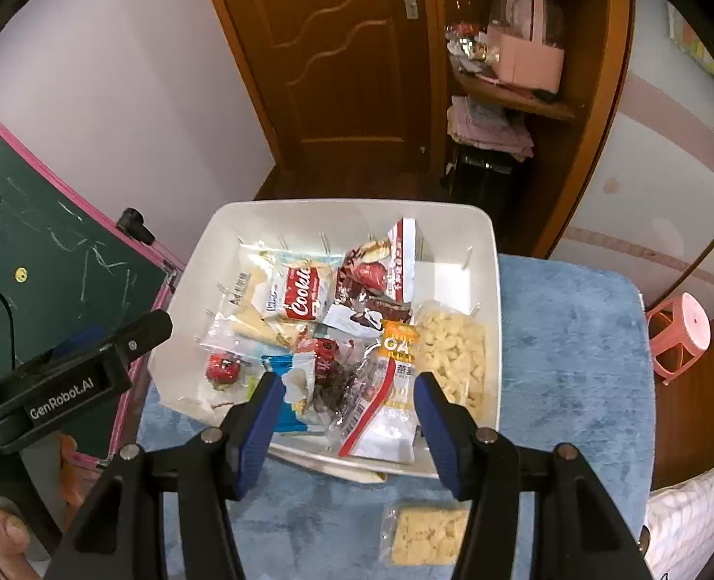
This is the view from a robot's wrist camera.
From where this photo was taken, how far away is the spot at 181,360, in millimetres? I'd estimate 275 mm.
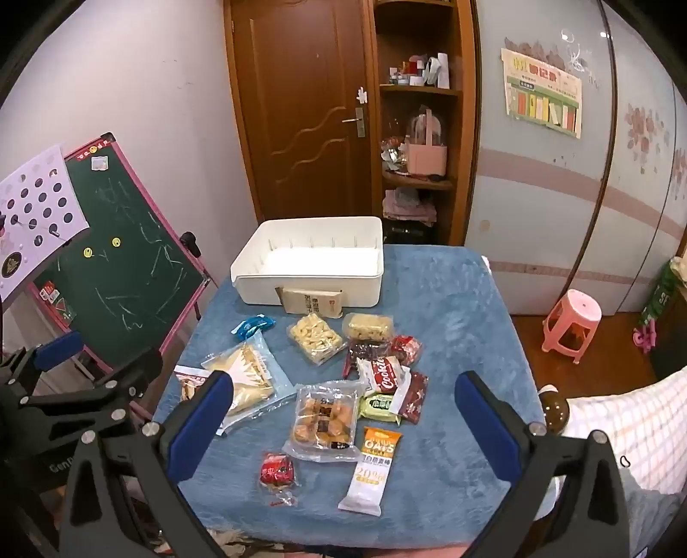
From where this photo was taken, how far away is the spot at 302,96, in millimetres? I'd estimate 1241 mm.
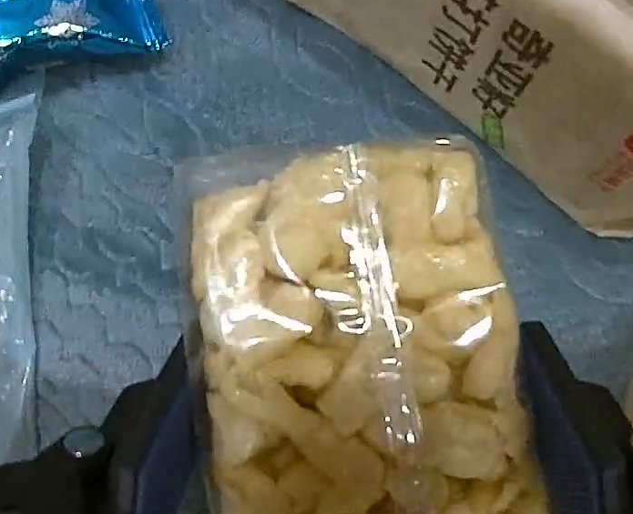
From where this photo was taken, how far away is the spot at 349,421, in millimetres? I'd estimate 97 mm.
